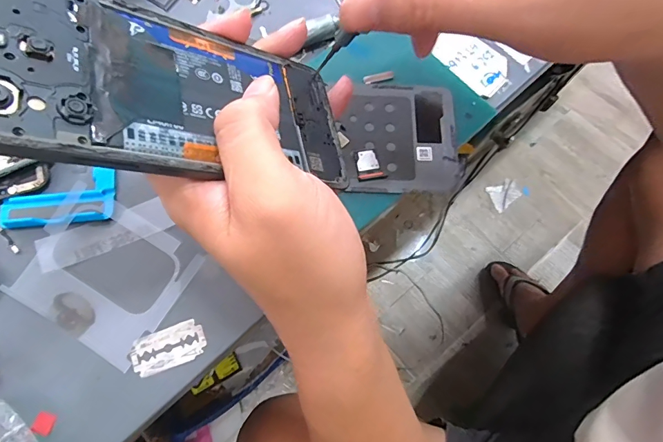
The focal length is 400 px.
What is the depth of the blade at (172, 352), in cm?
23.0
